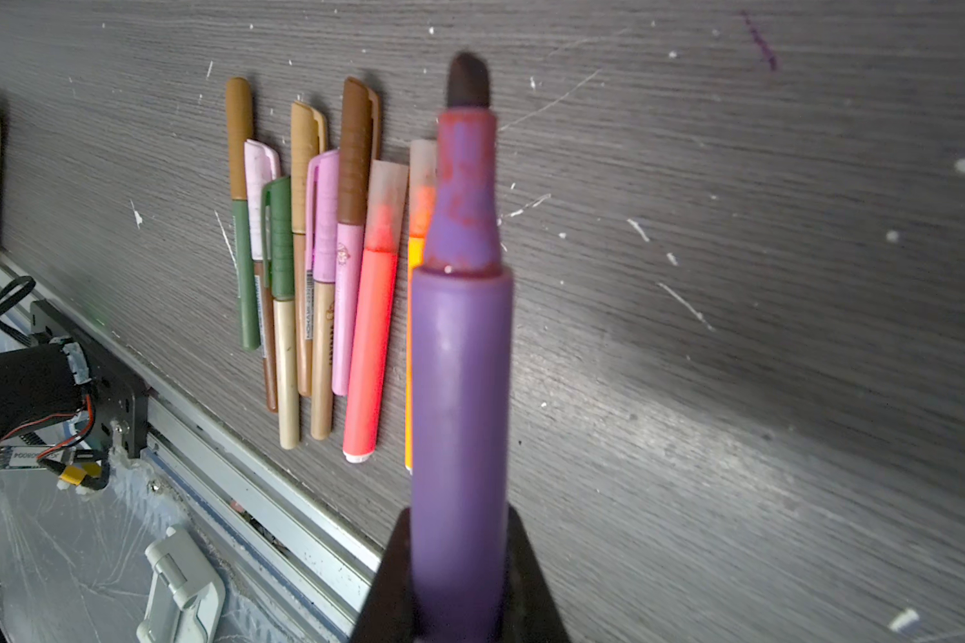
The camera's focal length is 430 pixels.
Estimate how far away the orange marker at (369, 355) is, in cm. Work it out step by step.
Physical size ≈ 13.1 cm
Opposite edges: (358, 462), (390, 161)
Size in the image = √((390 - 358)² + (462 - 161)²) = 303 px
Depth = focal length · physical size / size in the image = 430 · 13.1 / 303 = 18.6 cm
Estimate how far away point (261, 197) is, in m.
0.22
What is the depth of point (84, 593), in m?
0.44
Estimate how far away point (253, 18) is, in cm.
22.5
